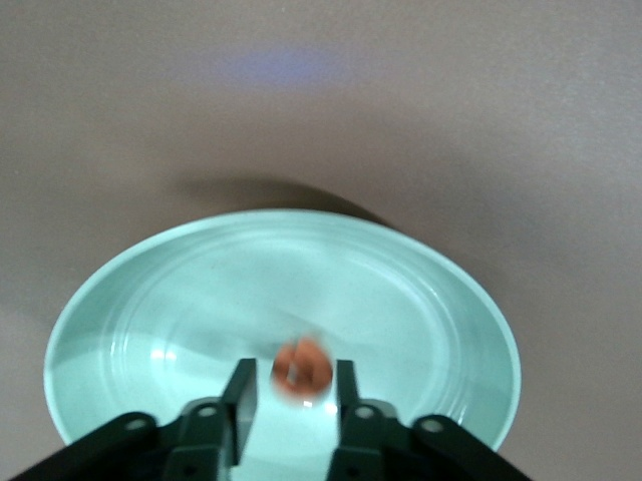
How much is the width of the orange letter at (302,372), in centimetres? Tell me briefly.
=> Width-wise, the orange letter at (302,372) comes in at 2.3 centimetres.
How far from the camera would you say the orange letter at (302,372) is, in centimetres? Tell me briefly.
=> From the viewpoint of this photo, the orange letter at (302,372) is 15.5 centimetres away.
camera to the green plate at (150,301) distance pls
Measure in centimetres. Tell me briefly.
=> From the lens, the green plate at (150,301) is about 15.6 centimetres away.
